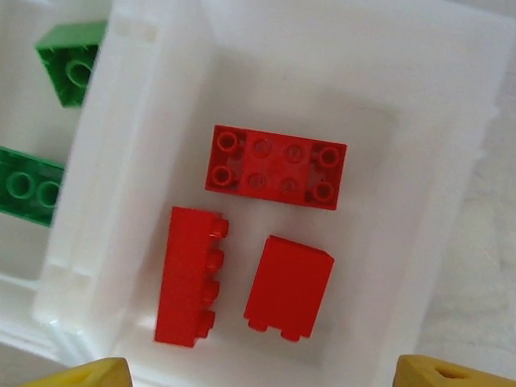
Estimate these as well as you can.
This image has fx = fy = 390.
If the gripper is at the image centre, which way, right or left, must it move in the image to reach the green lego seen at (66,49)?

Left

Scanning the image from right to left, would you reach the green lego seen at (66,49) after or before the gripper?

After

